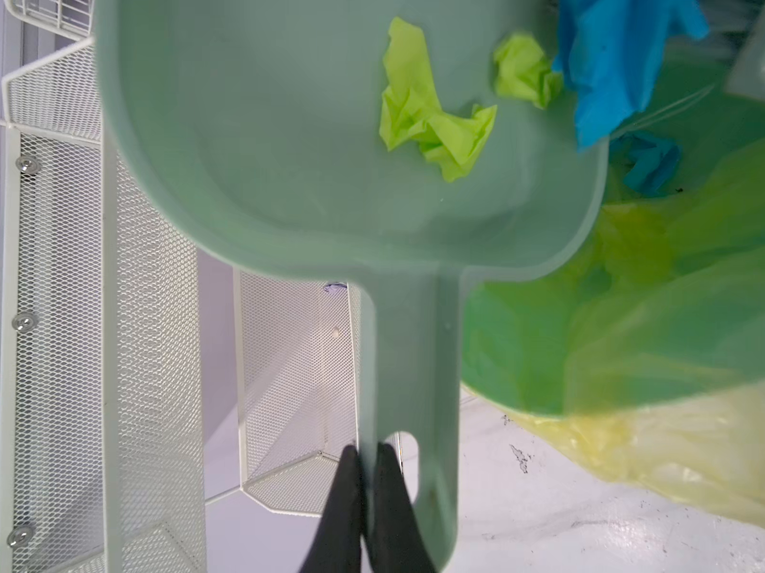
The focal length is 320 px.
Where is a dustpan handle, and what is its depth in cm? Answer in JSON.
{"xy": [411, 303], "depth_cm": 8.6}
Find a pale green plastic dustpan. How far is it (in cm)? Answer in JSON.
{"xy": [242, 88], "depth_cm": 8.5}
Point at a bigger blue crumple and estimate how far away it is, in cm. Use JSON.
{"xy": [615, 34], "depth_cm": 8.9}
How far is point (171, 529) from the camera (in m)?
0.20
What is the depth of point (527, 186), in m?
0.12
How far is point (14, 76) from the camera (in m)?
0.20
